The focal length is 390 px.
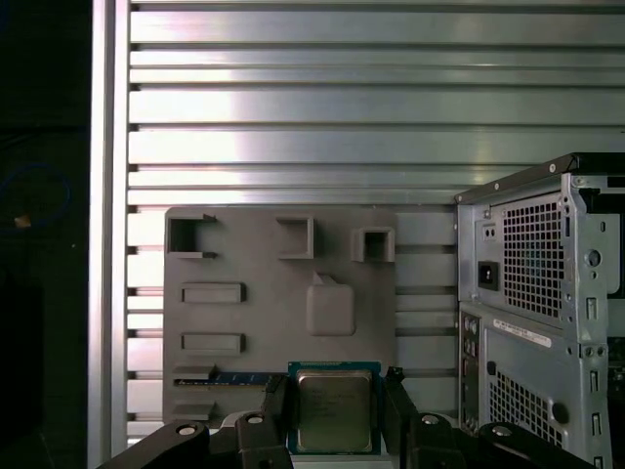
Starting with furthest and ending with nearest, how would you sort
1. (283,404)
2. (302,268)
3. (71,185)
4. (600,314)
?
(71,185) > (302,268) > (600,314) > (283,404)

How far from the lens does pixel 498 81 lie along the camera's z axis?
37.8 cm

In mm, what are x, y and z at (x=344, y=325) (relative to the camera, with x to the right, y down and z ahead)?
(19, 50, 226)

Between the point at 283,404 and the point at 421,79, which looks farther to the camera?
the point at 421,79

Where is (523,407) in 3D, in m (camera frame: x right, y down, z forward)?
(0.143, 0.113, 0.257)

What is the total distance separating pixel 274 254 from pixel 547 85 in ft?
1.034

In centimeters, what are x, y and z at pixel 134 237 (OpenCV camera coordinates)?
(-17.2, -0.2, 37.4)

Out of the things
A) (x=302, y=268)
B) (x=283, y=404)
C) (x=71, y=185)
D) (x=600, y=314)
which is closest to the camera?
(x=283, y=404)

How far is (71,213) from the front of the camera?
121.4cm

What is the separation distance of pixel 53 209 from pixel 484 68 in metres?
1.296

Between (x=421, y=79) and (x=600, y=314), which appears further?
(x=421, y=79)

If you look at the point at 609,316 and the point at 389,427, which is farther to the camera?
the point at 609,316

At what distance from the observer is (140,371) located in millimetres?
372

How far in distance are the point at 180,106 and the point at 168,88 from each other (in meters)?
0.022

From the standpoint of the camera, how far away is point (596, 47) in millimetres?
379

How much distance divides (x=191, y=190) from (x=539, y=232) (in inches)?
11.72

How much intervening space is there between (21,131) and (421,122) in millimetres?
1343

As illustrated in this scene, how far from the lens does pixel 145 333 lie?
373mm

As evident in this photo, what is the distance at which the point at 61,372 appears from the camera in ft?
3.924

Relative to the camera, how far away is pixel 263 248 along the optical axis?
1.202 ft

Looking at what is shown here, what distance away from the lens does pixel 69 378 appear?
119.6 centimetres

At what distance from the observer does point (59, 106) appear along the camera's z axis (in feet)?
3.999

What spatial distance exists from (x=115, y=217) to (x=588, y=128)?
471mm
